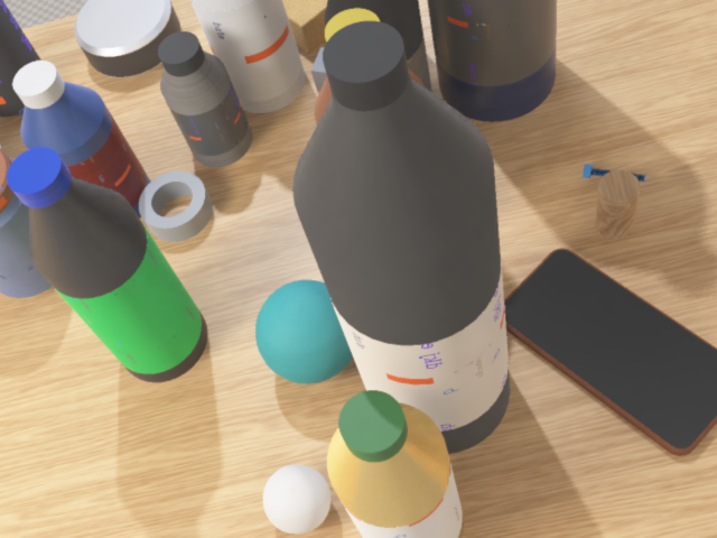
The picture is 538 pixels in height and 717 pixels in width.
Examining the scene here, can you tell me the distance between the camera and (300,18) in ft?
2.482

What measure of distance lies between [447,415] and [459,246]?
16.5 centimetres

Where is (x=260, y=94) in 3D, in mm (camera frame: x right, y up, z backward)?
(-76, 134, -735)

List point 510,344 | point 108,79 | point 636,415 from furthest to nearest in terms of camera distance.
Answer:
point 108,79 → point 510,344 → point 636,415

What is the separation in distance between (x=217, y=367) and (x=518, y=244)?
22.1 centimetres

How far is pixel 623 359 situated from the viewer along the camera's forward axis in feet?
1.950

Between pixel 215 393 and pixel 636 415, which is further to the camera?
pixel 215 393

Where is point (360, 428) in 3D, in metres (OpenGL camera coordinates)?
(0.001, -0.072, -0.430)

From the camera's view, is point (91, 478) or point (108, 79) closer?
point (91, 478)

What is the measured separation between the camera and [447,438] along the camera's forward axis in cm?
56.8

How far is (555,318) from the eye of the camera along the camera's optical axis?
0.615m

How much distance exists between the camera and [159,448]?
0.623 m

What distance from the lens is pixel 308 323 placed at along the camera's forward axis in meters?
0.579

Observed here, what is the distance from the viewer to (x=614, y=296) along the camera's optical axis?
61.7 centimetres

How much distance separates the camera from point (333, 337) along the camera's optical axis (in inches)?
22.94

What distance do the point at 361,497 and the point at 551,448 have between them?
0.171 metres

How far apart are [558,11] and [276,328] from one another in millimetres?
361
